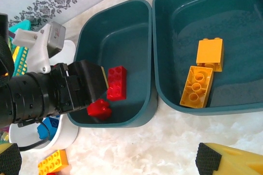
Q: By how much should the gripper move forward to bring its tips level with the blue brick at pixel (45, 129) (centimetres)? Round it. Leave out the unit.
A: 25
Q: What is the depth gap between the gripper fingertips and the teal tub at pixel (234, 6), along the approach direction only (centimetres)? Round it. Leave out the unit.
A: 27
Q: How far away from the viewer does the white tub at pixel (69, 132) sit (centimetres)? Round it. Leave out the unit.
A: 36
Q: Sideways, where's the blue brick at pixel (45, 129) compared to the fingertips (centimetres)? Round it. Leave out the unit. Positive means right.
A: -13
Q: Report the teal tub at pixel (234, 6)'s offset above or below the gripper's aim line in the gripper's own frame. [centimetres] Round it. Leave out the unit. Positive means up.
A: +5
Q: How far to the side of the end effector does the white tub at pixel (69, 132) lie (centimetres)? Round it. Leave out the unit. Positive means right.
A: -7
